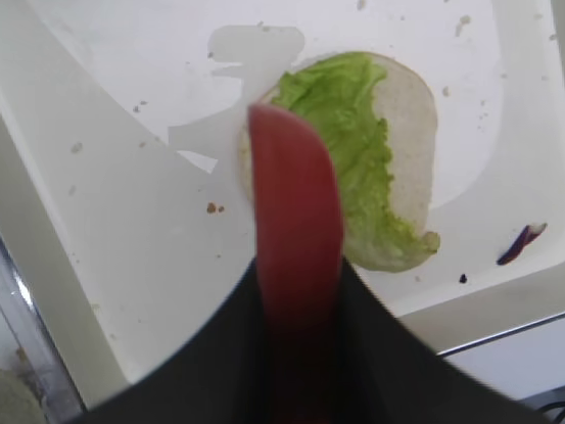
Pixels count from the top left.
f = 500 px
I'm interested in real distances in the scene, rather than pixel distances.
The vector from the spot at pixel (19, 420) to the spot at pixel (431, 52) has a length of 9.2 inches.
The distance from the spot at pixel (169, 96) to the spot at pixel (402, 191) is 4.2 inches.
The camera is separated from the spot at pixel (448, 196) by 9.0 inches.
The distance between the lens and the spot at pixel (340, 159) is 7.5 inches.
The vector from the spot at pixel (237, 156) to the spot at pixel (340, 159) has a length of 2.0 inches.
